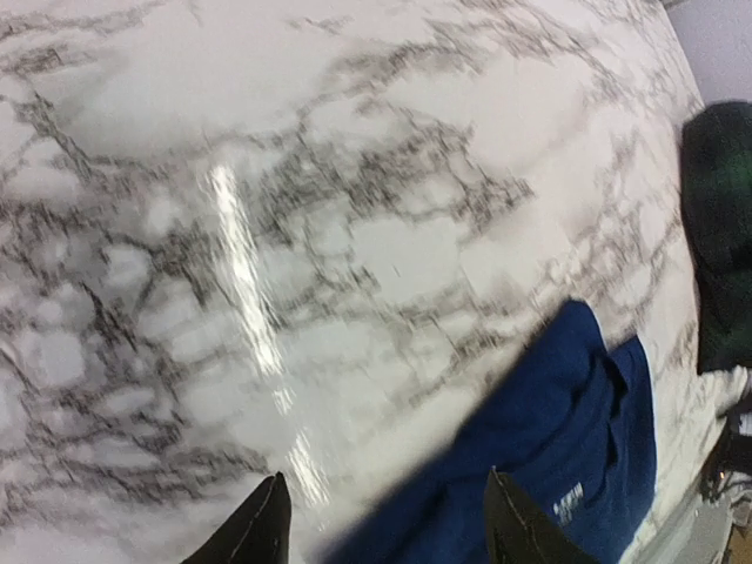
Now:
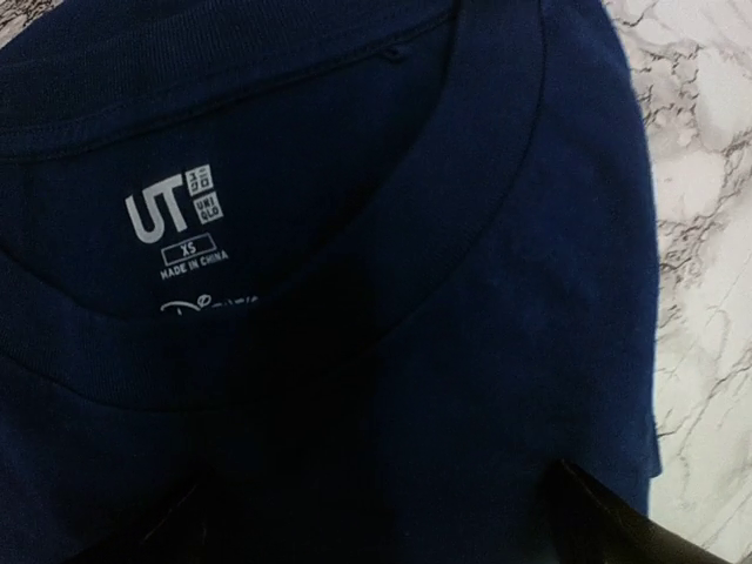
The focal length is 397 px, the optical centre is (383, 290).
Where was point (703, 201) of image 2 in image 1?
[643, 293]
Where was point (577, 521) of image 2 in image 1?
on the gripper
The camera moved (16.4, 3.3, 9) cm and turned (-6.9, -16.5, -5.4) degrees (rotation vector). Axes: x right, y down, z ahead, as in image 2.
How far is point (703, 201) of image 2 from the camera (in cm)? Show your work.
Same point in image 1: (643, 293)
Lens distortion: too large to triangulate
Estimated depth ≈ 12.2 cm
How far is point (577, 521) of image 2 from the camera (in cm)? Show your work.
Same point in image 1: it moves with the camera, so can't triangulate
Estimated depth ≈ 7.6 cm
